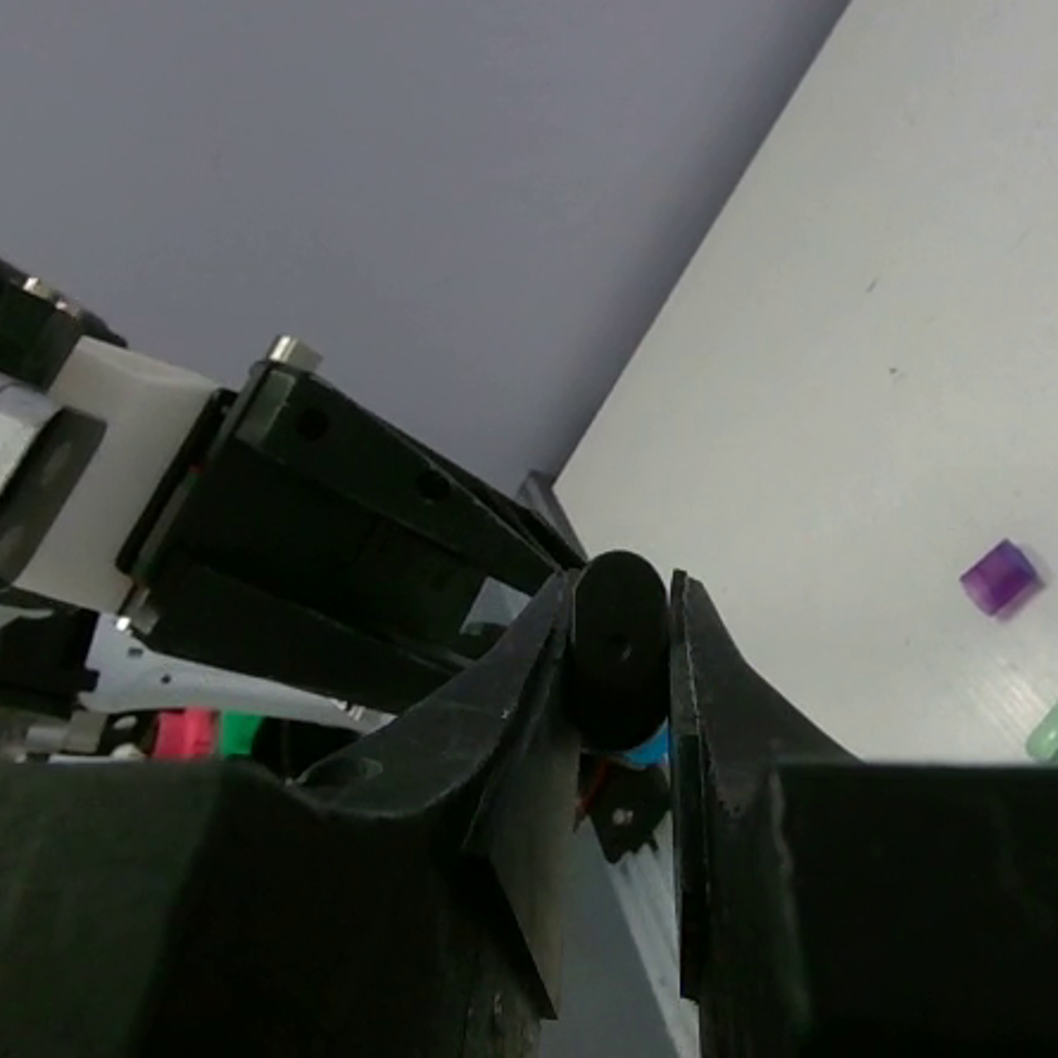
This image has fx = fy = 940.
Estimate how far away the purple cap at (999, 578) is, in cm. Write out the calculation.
Actual size ~ 3.3 cm
Opposite edges: (972, 601), (1026, 558)
Size in pixels = sqrt((1026 - 972)**2 + (601 - 558)**2) = 69 px
Distance from the camera = focal length * actual size / size in pixels = 940 * 3.3 / 69 = 45.0 cm
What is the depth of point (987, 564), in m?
0.463
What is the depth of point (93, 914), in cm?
3.1
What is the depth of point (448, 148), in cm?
72.7
